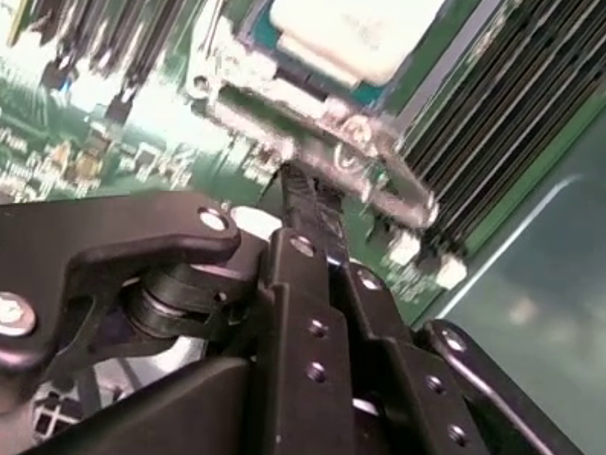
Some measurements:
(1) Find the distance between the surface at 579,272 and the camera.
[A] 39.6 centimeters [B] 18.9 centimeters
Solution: B
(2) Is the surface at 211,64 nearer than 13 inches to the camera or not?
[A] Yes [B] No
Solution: A
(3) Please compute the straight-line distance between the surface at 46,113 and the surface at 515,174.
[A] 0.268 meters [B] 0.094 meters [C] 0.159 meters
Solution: C
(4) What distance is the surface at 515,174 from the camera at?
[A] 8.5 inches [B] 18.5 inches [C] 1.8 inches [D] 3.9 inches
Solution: A
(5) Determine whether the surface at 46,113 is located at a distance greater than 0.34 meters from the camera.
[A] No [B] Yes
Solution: A
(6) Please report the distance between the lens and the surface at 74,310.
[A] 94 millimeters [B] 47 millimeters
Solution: A
